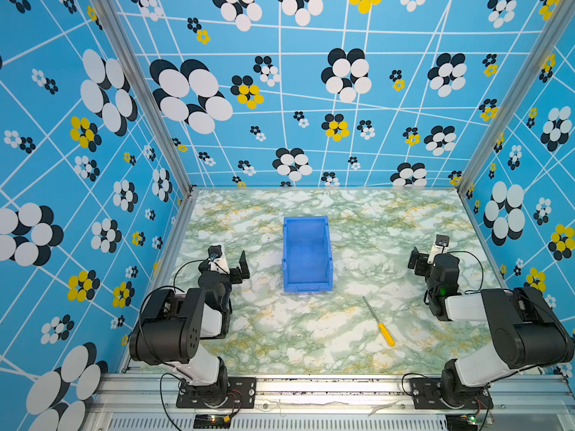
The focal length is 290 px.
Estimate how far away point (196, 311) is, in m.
0.506
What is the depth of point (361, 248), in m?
1.040
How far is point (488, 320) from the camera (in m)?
0.512
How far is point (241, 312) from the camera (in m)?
0.894
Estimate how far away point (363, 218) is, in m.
1.126
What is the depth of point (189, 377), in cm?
57.6
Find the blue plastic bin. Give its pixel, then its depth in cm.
(306, 251), 102.7 cm
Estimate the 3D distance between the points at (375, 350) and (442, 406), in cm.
20.0
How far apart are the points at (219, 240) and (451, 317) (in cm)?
78.1
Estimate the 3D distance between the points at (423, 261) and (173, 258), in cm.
85.3
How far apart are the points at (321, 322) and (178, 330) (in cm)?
50.3
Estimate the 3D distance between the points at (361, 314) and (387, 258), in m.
0.229
